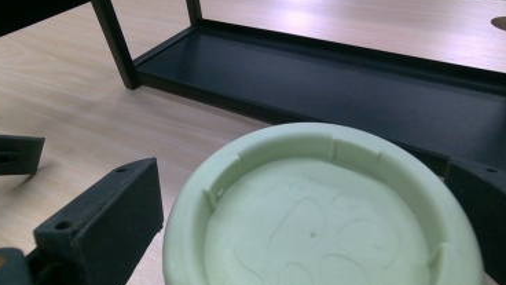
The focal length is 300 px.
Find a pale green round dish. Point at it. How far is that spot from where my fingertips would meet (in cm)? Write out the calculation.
Where the fingertips would meet: at (295, 167), depth ≈ 11.2 cm
Pale green round dish: at (319, 229), depth ≈ 8.6 cm
Forward = object depth − fingertip depth = 8.6 − 11.2 = -2.6 cm
Right of the fingertips ≈ 0.5 cm
Down from the fingertips ≈ 1.6 cm
Straight-line distance = √(forward² + right² + down²) = √((-2.6)² + 0.5² + 1.6²) = 3.1 cm
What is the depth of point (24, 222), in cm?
16.9
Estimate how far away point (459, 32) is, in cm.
32.1
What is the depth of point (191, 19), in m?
0.30
